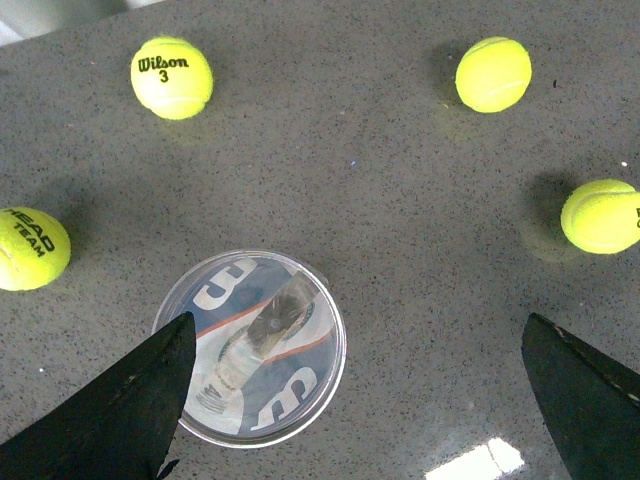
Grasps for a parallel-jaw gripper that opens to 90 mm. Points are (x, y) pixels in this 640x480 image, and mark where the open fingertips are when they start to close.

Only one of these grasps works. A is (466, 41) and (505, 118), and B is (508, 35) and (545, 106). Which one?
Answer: A

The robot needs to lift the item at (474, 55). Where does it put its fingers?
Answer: [[453, 52], [526, 106]]

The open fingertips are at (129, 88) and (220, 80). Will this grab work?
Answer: Yes

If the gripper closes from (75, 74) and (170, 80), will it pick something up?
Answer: No

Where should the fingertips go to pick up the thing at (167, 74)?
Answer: [[128, 102], [220, 65]]

